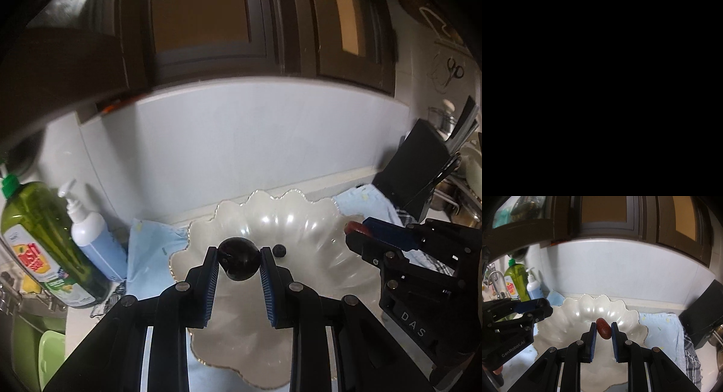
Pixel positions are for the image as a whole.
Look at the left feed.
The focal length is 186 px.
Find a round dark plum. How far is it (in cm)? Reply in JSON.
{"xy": [239, 261], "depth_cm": 10.8}
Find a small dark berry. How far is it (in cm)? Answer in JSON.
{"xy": [278, 251], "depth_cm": 27.2}
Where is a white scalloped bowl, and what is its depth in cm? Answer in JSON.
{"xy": [304, 217], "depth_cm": 29.5}
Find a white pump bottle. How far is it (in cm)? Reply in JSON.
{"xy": [90, 232], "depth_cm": 18.9}
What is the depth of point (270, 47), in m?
0.293
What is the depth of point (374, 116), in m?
0.303
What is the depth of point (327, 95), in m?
0.249
